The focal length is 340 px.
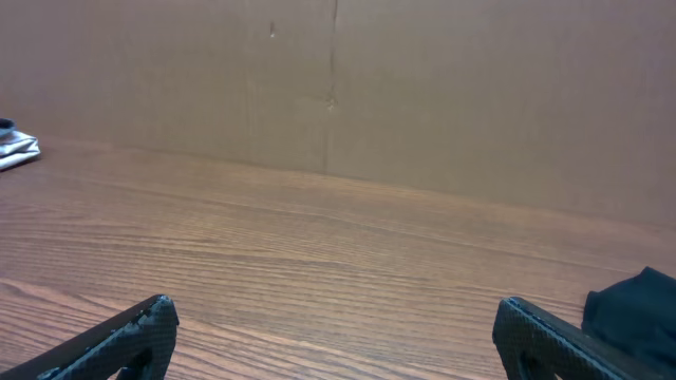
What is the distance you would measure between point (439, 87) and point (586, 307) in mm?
359

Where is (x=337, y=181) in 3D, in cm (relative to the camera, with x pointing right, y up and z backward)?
(0.5, 1.4, -62.5)

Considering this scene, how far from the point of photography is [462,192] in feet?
2.04

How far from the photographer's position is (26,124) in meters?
0.71

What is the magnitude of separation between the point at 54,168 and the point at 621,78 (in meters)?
0.91

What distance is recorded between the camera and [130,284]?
349 millimetres

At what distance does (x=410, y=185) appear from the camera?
63.6cm

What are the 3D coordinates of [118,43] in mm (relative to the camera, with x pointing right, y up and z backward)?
(-379, 254, -595)

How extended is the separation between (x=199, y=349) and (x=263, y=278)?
102 mm

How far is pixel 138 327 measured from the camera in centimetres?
7.8

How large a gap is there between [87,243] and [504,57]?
617 mm

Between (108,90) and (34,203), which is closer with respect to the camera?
(34,203)

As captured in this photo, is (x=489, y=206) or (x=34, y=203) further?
(x=489, y=206)

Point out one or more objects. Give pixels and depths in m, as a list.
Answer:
- cardboard wall [338, 86]: 0.573 m
- shirt [634, 306]: 0.329 m

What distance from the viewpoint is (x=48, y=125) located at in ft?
2.29

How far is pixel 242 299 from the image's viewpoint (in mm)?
344

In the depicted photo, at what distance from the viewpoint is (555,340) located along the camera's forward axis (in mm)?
70

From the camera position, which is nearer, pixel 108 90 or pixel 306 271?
pixel 306 271
